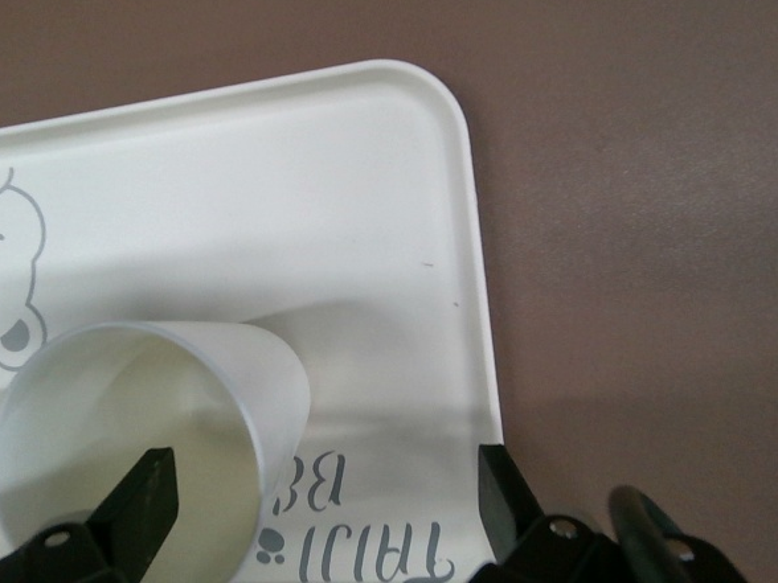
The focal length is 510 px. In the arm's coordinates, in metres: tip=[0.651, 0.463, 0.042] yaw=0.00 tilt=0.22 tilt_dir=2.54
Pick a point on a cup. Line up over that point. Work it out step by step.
Cup: at (61, 427)
Going straight down, the gripper lands at: (351, 418)
Gap right in the image: about -0.082 m
Gap up in the image: about 0.011 m
Image right, in the arm's axes = (cos(yaw), sin(yaw)) = (cos(0.00), sin(0.00)) = (1.000, 0.000)
Image up, in the arm's axes = (-sin(yaw), cos(yaw)) = (0.000, 1.000)
Move = gap right * image right + gap up * image up = -0.082 * (1.000, 0.000) + 0.011 * (0.000, 1.000) = (-0.082, 0.011) m
Goal = tip + move = (0.651, 0.463) + (-0.082, 0.011) = (0.569, 0.474) m
Length of the move = sqrt((-0.082)^2 + 0.011^2) = 0.083 m
Lined up already (within 0.02 m)? 0.083 >= 0.02, so no
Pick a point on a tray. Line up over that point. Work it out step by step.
Tray: at (299, 206)
Going straight down, the gripper lands at: (351, 418)
Gap right in the image: about -0.020 m
Gap up in the image: about 0.085 m
Image right, in the arm's axes = (cos(yaw), sin(yaw)) = (cos(0.00), sin(0.00)) = (1.000, 0.000)
Image up, in the arm's axes = (-sin(yaw), cos(yaw)) = (0.000, 1.000)
Move = gap right * image right + gap up * image up = -0.020 * (1.000, 0.000) + 0.085 * (0.000, 1.000) = (-0.020, 0.085) m
Goal = tip + move = (0.651, 0.463) + (-0.020, 0.085) = (0.631, 0.548) m
Length of the move = sqrt((-0.020)^2 + 0.085^2) = 0.087 m
Lined up already (within 0.02 m)? 0.087 >= 0.02, so no
